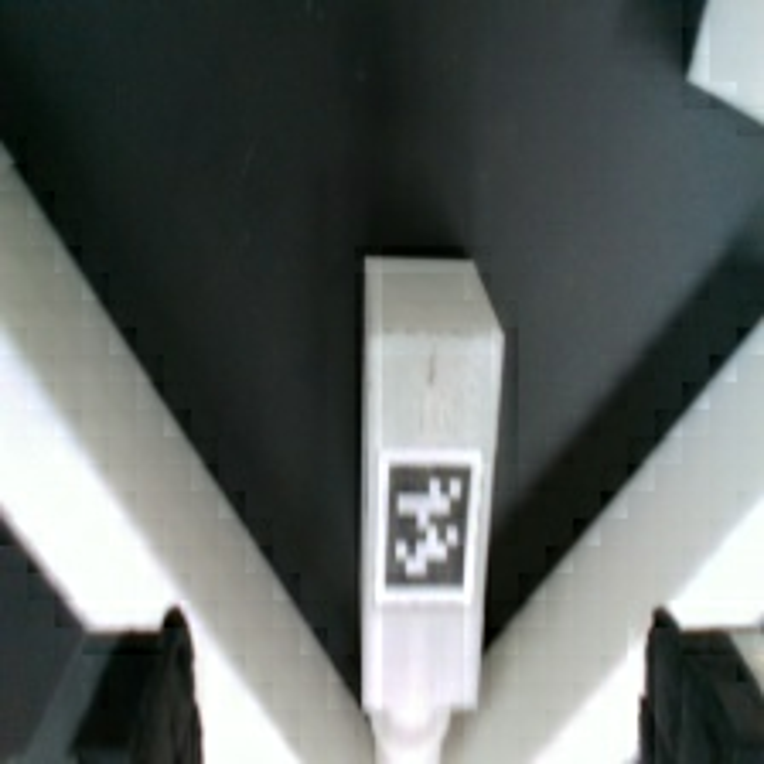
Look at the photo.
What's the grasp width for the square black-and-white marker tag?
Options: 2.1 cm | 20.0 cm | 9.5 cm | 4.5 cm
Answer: 2.1 cm
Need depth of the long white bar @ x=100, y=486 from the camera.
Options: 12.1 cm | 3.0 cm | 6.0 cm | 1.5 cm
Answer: 12.1 cm
